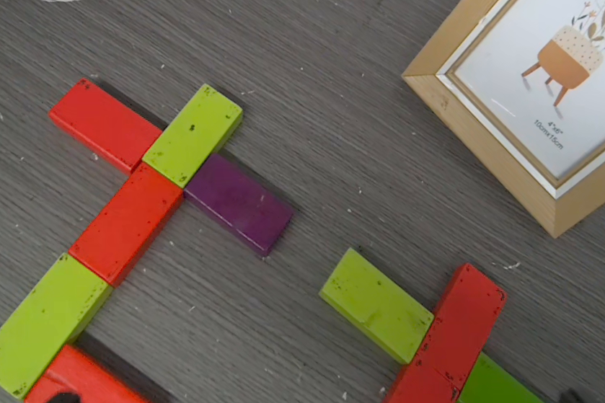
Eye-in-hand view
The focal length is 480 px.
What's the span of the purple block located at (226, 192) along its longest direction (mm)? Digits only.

59

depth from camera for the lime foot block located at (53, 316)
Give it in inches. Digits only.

9.5

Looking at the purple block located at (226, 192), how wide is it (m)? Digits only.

0.029

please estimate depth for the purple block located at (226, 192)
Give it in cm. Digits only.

27.9

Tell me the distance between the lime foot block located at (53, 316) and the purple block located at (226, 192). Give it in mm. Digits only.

102

